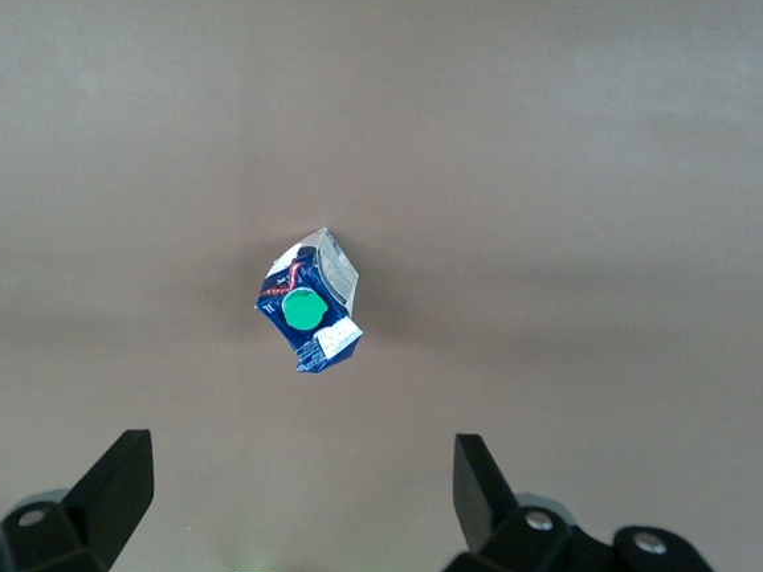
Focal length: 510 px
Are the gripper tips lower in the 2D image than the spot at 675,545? No.
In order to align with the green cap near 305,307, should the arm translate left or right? Going by the photo, left.
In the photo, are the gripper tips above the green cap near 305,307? No.
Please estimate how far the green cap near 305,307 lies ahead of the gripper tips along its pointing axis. Looks like 9 inches.
